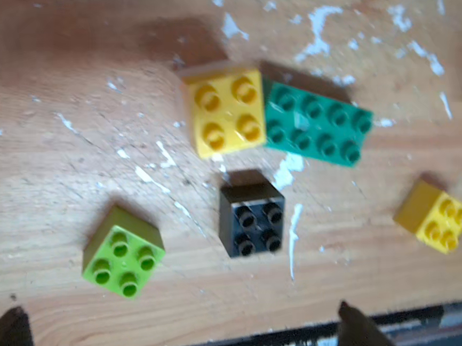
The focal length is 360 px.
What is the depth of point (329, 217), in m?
0.232
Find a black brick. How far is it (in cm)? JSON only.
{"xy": [252, 213], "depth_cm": 19.1}
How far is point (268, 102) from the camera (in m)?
0.180
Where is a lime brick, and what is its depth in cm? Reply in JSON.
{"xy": [122, 252], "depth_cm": 18.0}
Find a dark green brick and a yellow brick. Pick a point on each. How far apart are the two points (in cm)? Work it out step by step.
Dark green brick: at (317, 131), depth: about 19.1 cm
Yellow brick: at (222, 110), depth: about 15.2 cm
Difference in the image plane: about 5.6 cm
Depth difference = 19.1 - 15.2 = 3.9 cm
Total distance = sqrt(difference in the image plane^2 + depth difference^2) = sqrt(5.6^2 + 3.9^2) = 6.8 cm
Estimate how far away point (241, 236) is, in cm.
19.7
